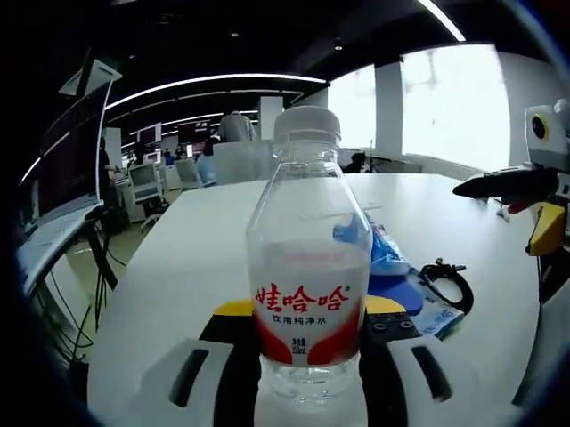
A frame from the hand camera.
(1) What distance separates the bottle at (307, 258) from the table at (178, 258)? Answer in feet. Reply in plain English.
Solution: About 1.2ft, straight-line.
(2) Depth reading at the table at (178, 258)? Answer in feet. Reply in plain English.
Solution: Looks like 1.0ft.
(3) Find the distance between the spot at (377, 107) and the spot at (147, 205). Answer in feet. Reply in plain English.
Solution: My estimate is 13.9ft.
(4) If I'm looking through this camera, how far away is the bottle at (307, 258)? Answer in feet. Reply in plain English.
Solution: Its depth is about 0.2ft.
